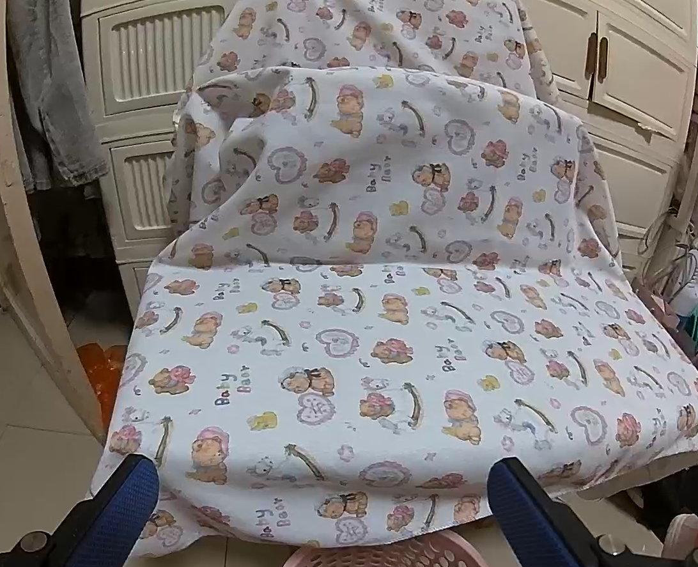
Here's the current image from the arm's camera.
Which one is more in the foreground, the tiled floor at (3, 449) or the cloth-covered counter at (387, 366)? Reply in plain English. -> The cloth-covered counter.
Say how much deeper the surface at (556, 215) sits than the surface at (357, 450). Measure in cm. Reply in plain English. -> Around 19 centimetres deeper.
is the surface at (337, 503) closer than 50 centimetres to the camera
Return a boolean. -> True
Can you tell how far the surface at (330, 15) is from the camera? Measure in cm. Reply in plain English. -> That's 46 centimetres.
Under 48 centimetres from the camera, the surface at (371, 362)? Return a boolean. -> True
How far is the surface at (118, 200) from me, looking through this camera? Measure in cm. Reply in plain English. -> Depth: 62 centimetres.
